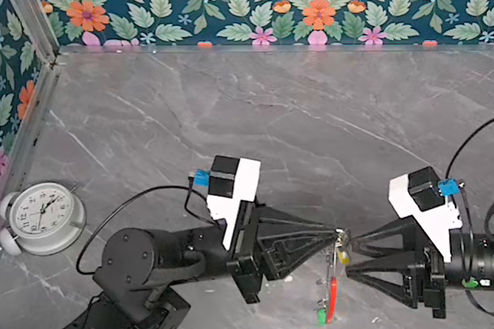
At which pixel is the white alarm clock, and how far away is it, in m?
(37, 218), 0.927 m
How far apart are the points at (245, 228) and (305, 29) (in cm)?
72.7
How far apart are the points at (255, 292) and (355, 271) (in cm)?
10.8
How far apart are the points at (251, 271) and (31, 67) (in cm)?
88.8
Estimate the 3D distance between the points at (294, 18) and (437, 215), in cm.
73.9
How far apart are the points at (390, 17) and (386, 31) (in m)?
0.040
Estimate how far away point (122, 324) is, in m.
0.567
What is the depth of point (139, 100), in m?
1.145
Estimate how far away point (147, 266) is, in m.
0.523
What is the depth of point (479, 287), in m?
0.561
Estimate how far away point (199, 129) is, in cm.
110.0
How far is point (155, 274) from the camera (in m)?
0.522
